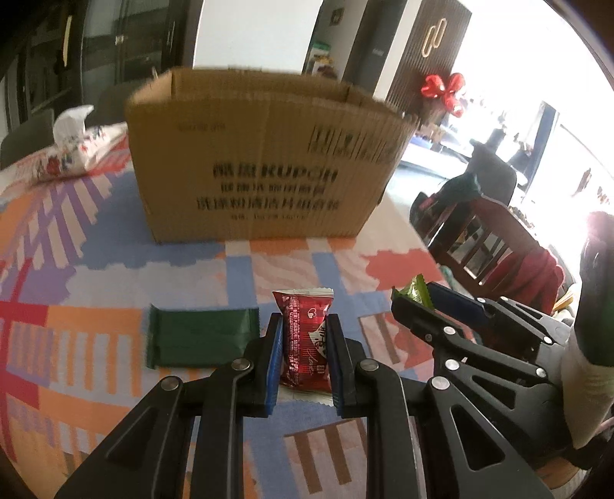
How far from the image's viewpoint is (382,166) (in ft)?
0.623

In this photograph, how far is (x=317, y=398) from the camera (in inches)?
4.05

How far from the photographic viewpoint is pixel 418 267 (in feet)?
0.882

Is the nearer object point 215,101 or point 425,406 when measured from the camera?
point 425,406

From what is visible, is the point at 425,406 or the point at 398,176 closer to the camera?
the point at 425,406

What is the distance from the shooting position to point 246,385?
71mm

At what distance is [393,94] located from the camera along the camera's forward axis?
5.910 ft

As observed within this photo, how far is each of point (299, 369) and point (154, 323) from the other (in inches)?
4.93

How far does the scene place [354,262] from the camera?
0.250 metres

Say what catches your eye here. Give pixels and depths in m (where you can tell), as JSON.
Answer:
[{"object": "open cardboard box", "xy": [261, 161], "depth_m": 0.163}, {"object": "tissue pack", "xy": [73, 141]}, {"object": "red snack packet", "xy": [305, 337], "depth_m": 0.107}, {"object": "dark green flat packet", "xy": [199, 336], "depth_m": 0.158}]

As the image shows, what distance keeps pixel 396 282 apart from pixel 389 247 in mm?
52

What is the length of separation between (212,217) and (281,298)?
0.117 m

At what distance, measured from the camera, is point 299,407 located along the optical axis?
0.148 metres

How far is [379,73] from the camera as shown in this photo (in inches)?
74.72

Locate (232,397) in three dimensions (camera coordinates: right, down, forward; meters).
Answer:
(-0.022, 0.041, 0.060)

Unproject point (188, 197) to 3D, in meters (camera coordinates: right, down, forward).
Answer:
(-0.095, -0.052, 0.172)

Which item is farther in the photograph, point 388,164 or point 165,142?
point 388,164

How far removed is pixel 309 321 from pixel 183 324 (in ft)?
0.352
